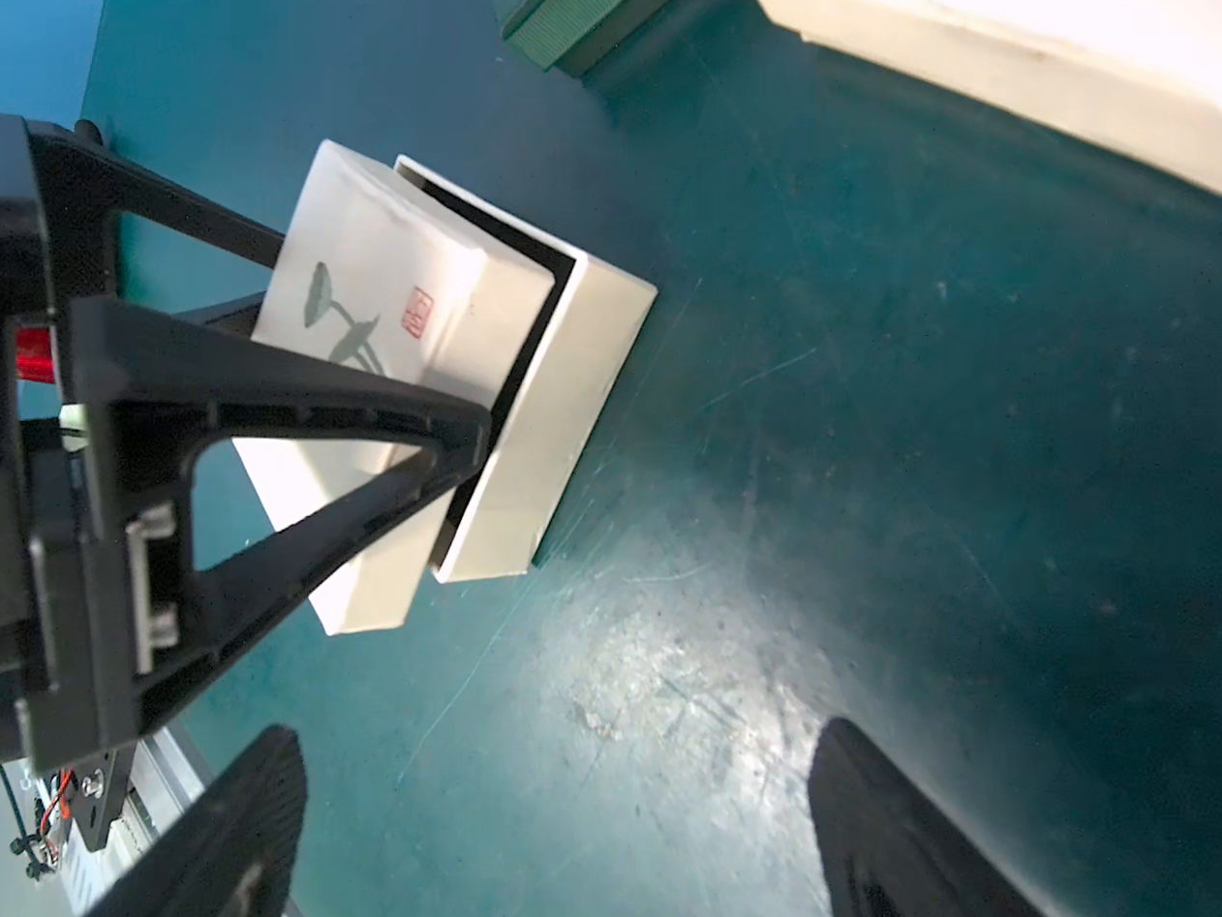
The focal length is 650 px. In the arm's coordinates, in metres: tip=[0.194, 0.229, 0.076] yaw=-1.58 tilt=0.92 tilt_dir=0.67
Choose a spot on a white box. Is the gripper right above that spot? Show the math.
White box: pixel (1164, 0)
Spot straight below the gripper: (732, 703)
Gap right in the picture ≈ 0.081 m
Gap up in the picture ≈ 0.098 m
Picture right, in the arm's axes = (cos(yaw), sin(yaw)) = (cos(-1.58), sin(-1.58)) = (-0.009, -1.000)
Picture up, in the arm's axes = (-sin(yaw), cos(yaw)) = (1.000, -0.009)
Move = gap right × picture right + gap up × picture up = 0.081 × (-0.009, -1.000) + 0.098 × (1.000, -0.009) = (0.097, -0.082) m
New position = tip + move = (0.194, 0.229) + (0.097, -0.082) = (0.291, 0.147) m
Length of the move = √(0.097² + (-0.082)²) = 0.127 m
Lined up (within 0.02 m)? 0.127 ≥ 0.02, so no
